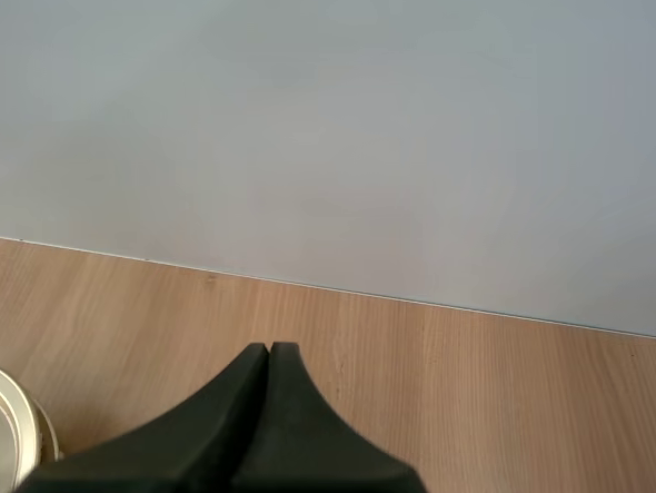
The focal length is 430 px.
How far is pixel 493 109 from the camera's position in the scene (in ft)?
0.75

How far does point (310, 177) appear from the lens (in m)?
0.30

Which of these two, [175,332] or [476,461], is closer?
[476,461]

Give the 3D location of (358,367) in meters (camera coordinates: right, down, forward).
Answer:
(0.027, 0.109, 0.387)

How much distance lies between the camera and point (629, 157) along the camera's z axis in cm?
24.1

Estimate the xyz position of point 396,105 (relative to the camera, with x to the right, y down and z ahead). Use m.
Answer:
(0.037, -0.077, 0.235)

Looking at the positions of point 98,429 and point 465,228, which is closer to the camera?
point 465,228

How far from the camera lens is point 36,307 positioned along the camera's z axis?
40.8 cm

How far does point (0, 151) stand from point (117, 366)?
200 mm

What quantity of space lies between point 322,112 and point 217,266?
23.3 centimetres

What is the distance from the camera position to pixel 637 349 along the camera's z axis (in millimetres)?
404

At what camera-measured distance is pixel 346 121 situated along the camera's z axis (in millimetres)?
250

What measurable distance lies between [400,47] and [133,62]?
0.15 meters

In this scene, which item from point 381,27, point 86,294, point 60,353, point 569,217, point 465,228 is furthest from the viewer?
point 86,294

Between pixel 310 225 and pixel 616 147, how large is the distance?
0.21m

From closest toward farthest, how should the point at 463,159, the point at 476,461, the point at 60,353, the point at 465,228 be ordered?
the point at 463,159
the point at 465,228
the point at 476,461
the point at 60,353

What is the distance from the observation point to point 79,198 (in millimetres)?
364

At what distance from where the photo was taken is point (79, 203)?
0.37 meters

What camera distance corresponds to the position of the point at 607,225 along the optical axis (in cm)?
29.1

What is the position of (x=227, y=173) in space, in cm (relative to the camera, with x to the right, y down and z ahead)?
(-7.2, -5.2, 30.6)

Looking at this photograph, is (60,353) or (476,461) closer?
(476,461)

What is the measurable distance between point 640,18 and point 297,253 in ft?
0.91

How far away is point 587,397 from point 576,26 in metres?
0.32
